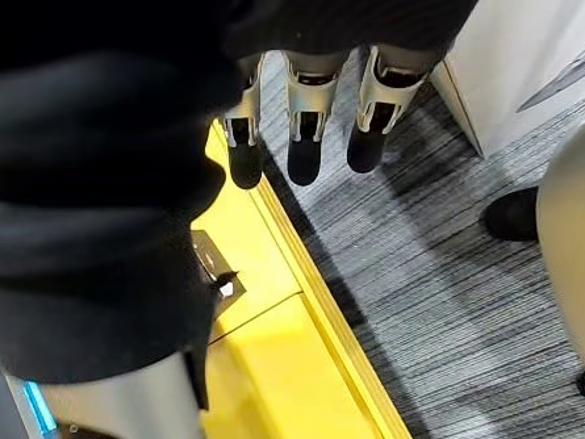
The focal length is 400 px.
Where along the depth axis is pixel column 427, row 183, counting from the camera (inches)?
It's 23.9 in away.
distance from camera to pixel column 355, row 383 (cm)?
45.9 cm or so.
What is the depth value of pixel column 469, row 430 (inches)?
Somewhere near 23.2 in.
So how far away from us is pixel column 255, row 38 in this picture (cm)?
That's 6.6 cm.
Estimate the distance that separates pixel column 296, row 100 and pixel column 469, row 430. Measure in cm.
About 62.1 cm.
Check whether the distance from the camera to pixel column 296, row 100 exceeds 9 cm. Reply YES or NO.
YES
